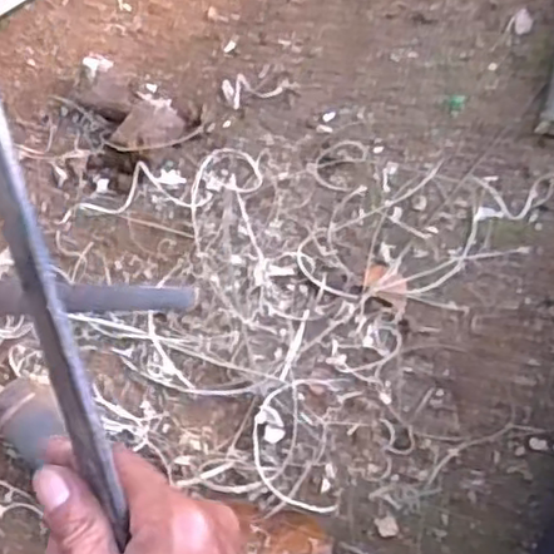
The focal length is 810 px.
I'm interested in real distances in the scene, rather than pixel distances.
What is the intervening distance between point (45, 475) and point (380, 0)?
1.974ft

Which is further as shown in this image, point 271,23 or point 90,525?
point 271,23

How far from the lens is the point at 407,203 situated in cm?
68.8

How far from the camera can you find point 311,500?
61.3 centimetres

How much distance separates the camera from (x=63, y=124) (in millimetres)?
720

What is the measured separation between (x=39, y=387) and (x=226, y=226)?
20.5 cm

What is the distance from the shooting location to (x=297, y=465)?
0.619m

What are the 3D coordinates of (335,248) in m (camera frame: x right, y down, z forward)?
(0.045, -0.022, 0.671)

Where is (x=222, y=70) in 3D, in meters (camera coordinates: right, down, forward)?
(-0.051, -0.184, 0.742)

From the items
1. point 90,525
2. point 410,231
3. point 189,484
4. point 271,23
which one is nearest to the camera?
point 90,525

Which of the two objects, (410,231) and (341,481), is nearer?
(341,481)

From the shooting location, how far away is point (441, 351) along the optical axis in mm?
662

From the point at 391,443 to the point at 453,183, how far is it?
0.220 meters

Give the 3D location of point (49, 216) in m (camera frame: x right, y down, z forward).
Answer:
(-0.197, -0.053, 0.688)

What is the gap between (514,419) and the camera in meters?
0.642

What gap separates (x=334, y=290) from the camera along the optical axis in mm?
660

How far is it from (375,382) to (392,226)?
0.129 meters

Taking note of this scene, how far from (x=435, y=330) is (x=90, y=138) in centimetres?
33.4

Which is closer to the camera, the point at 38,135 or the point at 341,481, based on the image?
the point at 341,481

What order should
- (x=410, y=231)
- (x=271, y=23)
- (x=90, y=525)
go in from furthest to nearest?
(x=271, y=23) > (x=410, y=231) > (x=90, y=525)

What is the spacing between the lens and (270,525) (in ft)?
1.962

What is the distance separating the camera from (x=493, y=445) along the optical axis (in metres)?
0.636

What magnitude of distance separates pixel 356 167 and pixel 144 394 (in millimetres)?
258
